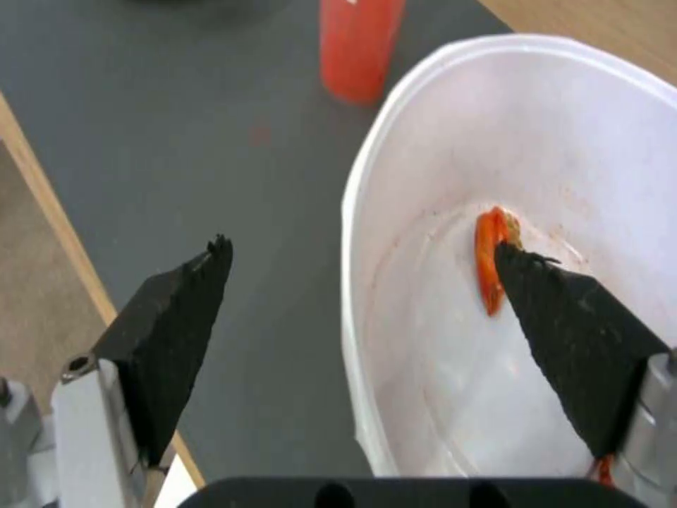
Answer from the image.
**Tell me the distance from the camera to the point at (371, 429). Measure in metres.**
About 0.101 m

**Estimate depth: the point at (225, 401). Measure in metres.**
About 0.189 m

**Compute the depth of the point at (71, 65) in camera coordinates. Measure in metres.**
About 0.269 m

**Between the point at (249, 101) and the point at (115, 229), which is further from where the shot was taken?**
The point at (249, 101)

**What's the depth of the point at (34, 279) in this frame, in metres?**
About 0.881 m

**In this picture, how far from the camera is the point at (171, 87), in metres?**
About 0.270 m

